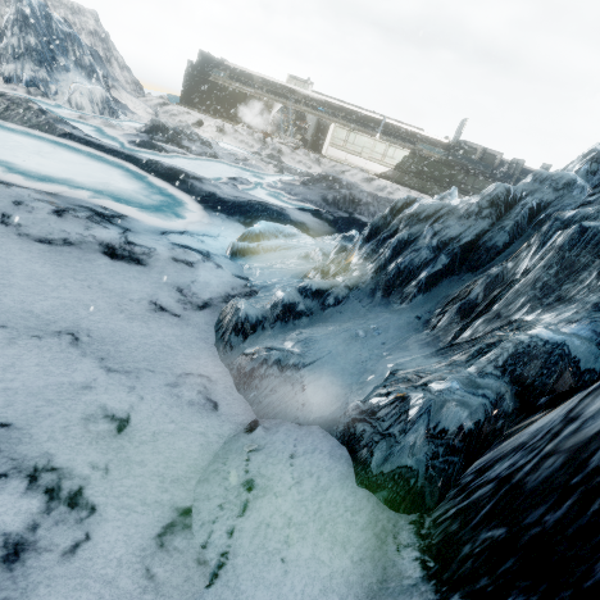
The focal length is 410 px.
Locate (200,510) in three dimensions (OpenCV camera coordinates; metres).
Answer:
(-1.01, 2.13, 4.04)

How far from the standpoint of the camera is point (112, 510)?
3731 millimetres

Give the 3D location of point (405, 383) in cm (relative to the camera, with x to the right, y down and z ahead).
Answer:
(119, 96, 467)

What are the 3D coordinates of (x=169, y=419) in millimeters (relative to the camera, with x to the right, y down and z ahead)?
(-1648, 1514, 5070)

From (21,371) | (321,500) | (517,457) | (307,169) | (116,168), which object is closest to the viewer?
(517,457)

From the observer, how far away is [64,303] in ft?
21.8

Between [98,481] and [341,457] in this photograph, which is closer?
[98,481]

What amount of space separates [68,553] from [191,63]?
42194mm

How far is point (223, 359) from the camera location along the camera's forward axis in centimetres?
662

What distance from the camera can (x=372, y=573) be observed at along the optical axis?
3604mm

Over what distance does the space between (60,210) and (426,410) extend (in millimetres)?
9189

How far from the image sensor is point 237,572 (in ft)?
11.6

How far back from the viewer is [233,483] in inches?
171

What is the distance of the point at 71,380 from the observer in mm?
5091

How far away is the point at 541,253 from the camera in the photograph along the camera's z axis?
198 inches

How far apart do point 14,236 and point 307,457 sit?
7257mm

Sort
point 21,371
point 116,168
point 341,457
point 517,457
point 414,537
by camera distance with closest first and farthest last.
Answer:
point 517,457 → point 414,537 → point 341,457 → point 21,371 → point 116,168

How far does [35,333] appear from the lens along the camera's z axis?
18.6ft

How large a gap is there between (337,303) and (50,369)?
417cm

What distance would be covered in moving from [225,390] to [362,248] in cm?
355

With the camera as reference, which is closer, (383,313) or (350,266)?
(383,313)

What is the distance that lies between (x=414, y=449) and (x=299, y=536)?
54.7 inches

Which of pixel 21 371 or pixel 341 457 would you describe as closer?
pixel 341 457
